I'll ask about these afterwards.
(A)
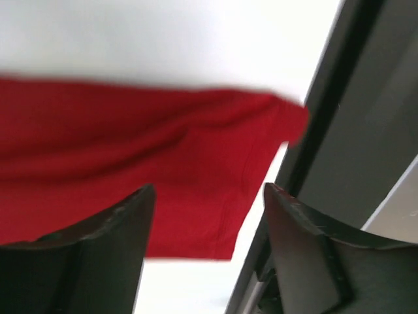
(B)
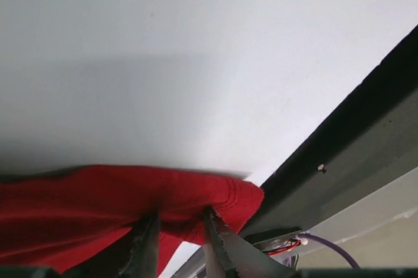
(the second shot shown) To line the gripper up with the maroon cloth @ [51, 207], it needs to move 4 centimetres to the left.
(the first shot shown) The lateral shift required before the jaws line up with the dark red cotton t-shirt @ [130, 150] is 7 centimetres to the left.
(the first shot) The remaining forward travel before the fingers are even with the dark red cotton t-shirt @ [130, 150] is 7 centimetres.
